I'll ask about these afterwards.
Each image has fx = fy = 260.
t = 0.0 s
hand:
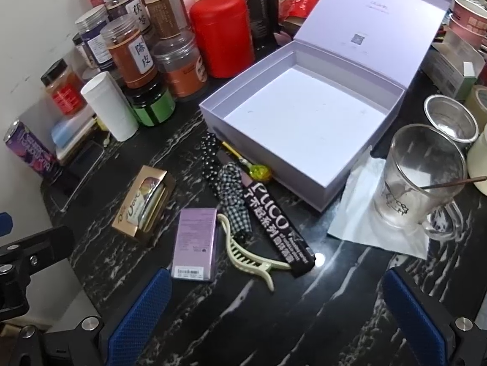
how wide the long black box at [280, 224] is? I'd estimate 3.0 centimetres.
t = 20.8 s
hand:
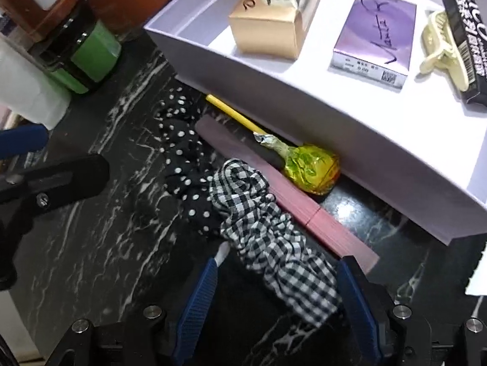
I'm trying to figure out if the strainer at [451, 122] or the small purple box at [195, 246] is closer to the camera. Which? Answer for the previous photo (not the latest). The small purple box is in front.
